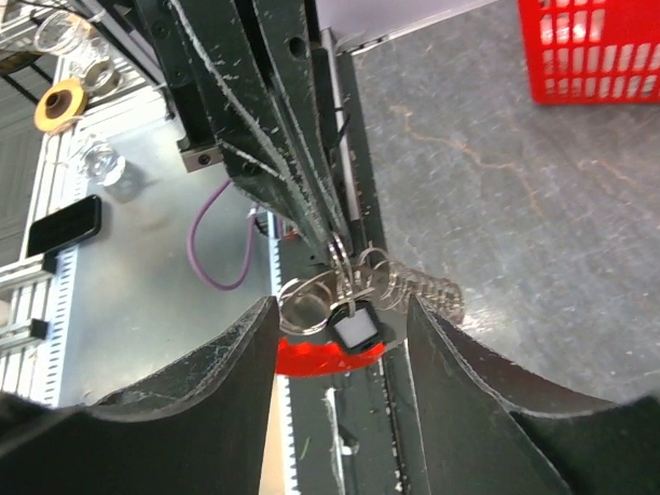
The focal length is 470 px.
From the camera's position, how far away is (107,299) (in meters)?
0.701

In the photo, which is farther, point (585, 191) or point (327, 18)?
point (327, 18)

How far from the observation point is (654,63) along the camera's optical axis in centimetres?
45.9

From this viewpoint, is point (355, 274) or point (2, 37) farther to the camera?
point (2, 37)

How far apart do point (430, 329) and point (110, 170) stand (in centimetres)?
79.3

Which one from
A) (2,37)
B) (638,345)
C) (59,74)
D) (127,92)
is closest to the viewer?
(638,345)

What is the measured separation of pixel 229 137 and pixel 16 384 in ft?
2.261

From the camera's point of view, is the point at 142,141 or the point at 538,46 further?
the point at 142,141

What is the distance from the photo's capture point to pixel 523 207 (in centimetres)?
53.4

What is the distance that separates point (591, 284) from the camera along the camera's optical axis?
475mm

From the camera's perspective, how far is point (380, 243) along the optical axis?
0.582 m

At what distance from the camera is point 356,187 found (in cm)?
62.8

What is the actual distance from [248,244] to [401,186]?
0.733 feet

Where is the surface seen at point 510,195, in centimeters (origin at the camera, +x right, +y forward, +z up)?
(21.5, 54.4, 6.1)

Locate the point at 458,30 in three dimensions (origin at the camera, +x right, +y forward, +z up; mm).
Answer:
(188, 669, 315)

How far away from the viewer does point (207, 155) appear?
0.764 feet

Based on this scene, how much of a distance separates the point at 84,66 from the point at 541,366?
97.3 cm

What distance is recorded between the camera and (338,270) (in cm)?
18.3

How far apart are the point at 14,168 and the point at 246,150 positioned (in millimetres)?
2617

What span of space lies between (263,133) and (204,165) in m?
0.067

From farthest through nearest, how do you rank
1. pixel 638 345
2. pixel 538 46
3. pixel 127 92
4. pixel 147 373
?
pixel 127 92
pixel 147 373
pixel 538 46
pixel 638 345

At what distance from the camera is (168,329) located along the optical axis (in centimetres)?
64.1

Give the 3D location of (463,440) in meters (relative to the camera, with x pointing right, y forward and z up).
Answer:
(0.023, 0.078, -0.033)
